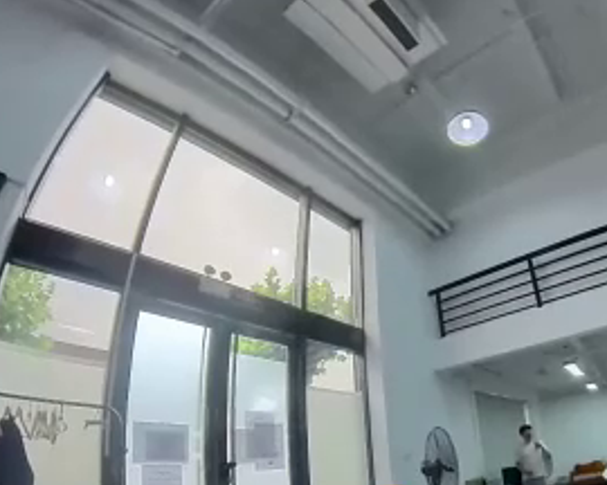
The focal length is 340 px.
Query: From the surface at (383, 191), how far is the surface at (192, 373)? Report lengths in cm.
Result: 358.8 cm
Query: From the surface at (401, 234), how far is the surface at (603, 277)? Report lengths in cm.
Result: 305.9 cm
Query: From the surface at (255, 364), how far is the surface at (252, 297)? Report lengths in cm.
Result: 64.2 cm
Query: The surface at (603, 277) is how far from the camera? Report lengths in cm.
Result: 313.0 cm
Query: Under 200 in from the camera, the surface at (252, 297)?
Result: yes
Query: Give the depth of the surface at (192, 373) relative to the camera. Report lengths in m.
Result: 2.766 m
